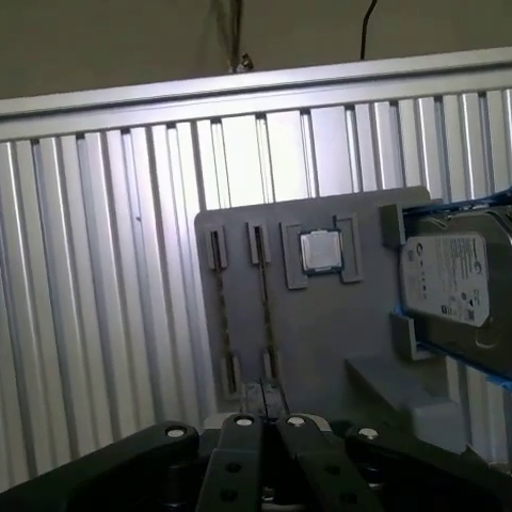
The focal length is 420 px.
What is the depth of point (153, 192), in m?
0.37
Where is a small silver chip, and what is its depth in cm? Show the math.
Location: (320, 245)
Edges: (319, 230), (322, 270)
Size in pixels = sqrt((322 - 319)**2 + (270 - 230)**2) = 40 px
Actual size ~ 3.4 cm
Distance = focal length * actual size / size in pixels = 420 * 3.4 / 40 = 35.7 cm
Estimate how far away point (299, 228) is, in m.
0.36
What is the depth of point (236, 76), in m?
0.36
